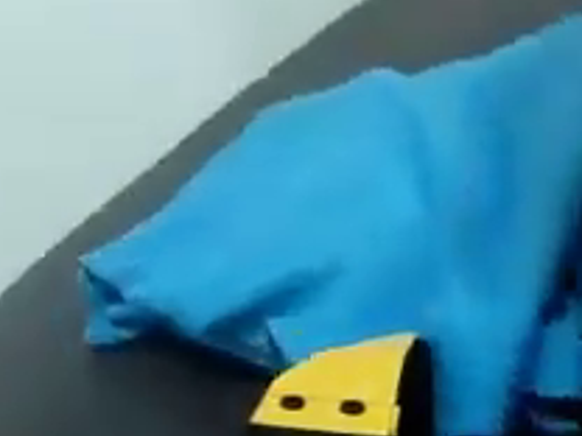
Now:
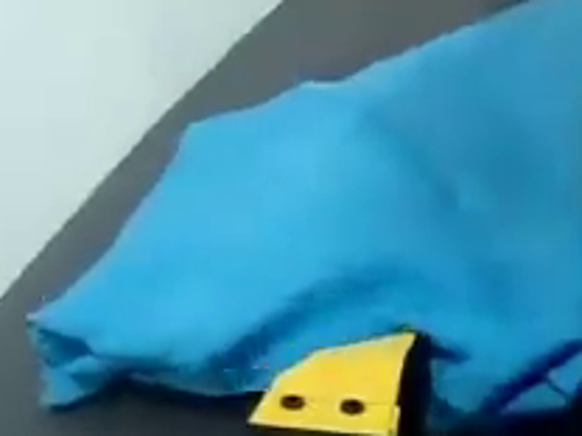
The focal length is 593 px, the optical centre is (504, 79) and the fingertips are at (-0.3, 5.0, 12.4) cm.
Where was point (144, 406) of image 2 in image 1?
[177, 358]
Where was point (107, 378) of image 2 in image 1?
[145, 326]
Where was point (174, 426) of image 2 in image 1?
[203, 382]
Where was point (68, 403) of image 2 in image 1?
[107, 345]
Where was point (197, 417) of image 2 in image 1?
[225, 377]
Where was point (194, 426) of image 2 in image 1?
[222, 384]
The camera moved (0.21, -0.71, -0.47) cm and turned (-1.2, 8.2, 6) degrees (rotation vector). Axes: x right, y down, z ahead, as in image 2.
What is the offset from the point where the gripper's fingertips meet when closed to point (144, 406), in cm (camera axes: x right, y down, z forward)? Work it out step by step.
Same point in image 1: (177, 358)
Lens distortion: too large to triangulate
Estimated depth ≈ 18.1 cm
Right of the camera ≈ -14.7 cm
Down from the camera ≈ 13.4 cm
From the fingertips = (right, down, depth) - fingertips = (-14.7, 13.4, 18.1) - (-0.3, 5.0, 12.4) = (-14.4, 8.4, 5.7) cm
Between the fingers? no
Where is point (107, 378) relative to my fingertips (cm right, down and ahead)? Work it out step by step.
Same point in image 1: (145, 326)
Lens distortion: too large to triangulate
Estimated depth ≈ 19.9 cm
Right of the camera ≈ -18.1 cm
Down from the camera ≈ 13.6 cm
From the fingertips = (right, down, depth) - fingertips = (-18.1, 13.6, 19.9) - (-0.3, 5.0, 12.4) = (-17.8, 8.6, 7.5) cm
Between the fingers? no
